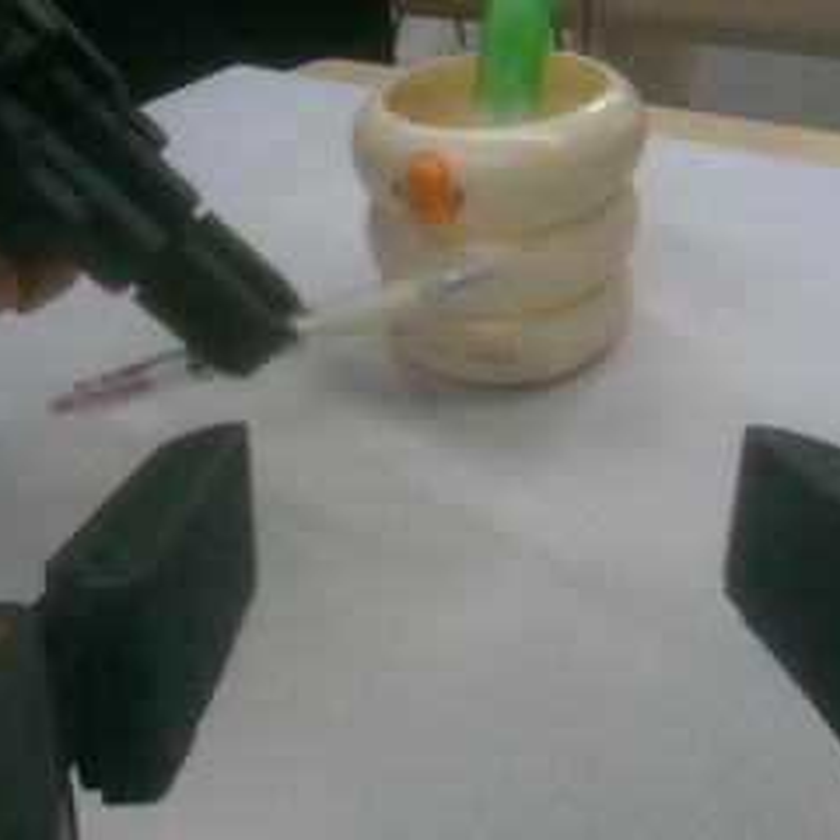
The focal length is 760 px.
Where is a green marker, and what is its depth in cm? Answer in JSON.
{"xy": [519, 57], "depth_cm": 27.0}
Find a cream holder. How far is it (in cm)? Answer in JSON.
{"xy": [509, 197], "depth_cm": 23.6}
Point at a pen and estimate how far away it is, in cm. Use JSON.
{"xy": [365, 309], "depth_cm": 21.8}
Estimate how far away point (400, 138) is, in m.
0.242
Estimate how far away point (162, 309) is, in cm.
20.5
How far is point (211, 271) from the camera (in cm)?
20.2
